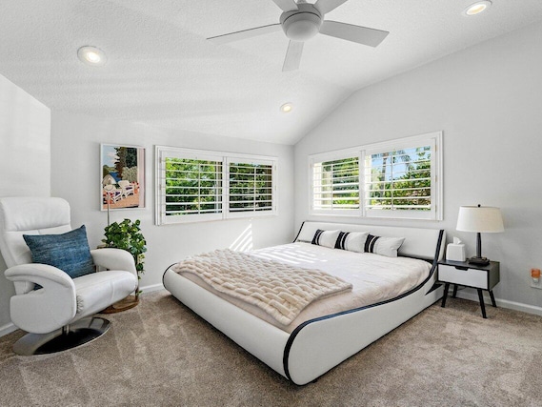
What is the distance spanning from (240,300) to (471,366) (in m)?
1.66

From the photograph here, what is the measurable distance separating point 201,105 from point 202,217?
5.13 feet

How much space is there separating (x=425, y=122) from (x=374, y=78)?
0.95m

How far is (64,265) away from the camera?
2449 millimetres

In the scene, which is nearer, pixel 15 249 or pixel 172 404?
pixel 172 404

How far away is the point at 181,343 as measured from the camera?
2.29m

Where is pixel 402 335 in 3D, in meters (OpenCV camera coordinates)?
(1.11, 1.11, 2.39)

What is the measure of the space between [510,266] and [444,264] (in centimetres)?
66

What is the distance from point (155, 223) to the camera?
3.80m

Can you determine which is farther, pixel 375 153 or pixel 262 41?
pixel 375 153

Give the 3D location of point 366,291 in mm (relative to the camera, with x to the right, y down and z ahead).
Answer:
(767, 705, 2288)

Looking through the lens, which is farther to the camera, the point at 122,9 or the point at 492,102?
the point at 492,102

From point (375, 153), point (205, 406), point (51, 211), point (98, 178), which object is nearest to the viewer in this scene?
point (205, 406)

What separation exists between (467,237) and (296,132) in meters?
2.98

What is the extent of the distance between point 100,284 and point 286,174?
11.9 feet

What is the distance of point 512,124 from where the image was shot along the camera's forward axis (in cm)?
290

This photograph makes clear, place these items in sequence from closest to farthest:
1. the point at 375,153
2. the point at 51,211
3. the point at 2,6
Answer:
the point at 2,6 < the point at 51,211 < the point at 375,153

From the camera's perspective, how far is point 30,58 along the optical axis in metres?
2.57

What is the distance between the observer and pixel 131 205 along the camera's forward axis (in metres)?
3.61

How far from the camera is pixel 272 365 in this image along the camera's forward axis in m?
1.75

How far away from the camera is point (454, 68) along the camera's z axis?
10.9 feet

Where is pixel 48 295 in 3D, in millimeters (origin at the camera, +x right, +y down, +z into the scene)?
(-1579, 654, 2043)

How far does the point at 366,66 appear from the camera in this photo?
11.8 ft
